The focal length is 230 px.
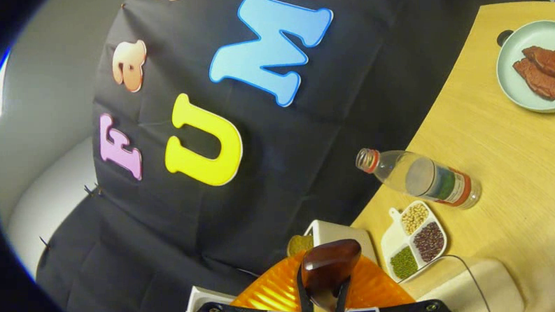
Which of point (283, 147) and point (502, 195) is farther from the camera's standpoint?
point (283, 147)

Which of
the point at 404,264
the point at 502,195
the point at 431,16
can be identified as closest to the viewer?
the point at 502,195

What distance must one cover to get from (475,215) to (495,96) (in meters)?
0.25

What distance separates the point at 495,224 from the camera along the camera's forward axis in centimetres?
18.9

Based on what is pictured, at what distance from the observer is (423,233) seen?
0.33m

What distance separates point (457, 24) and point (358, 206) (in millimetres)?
786

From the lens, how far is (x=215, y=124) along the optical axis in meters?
0.75

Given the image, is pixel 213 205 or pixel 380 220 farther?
pixel 213 205

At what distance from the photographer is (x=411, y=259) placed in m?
0.33

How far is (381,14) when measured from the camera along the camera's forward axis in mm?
459

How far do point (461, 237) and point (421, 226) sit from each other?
0.323 ft

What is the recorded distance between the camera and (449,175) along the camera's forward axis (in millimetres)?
244

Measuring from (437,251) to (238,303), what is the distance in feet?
1.20

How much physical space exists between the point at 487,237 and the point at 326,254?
0.988 ft

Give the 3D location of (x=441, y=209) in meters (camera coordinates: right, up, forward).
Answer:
(0.297, -0.117, 0.326)

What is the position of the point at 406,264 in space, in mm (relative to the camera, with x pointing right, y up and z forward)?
(239, -244, 337)

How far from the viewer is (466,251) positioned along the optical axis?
22.4 cm

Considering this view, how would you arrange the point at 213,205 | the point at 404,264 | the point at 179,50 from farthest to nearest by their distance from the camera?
the point at 213,205 > the point at 179,50 > the point at 404,264

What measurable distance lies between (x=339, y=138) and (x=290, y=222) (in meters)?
0.42

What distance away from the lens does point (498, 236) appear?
0.17 m

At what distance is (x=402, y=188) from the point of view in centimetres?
26.1

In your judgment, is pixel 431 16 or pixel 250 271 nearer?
pixel 431 16

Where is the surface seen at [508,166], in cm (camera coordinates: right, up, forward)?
(33.4, -2.1, 19.8)
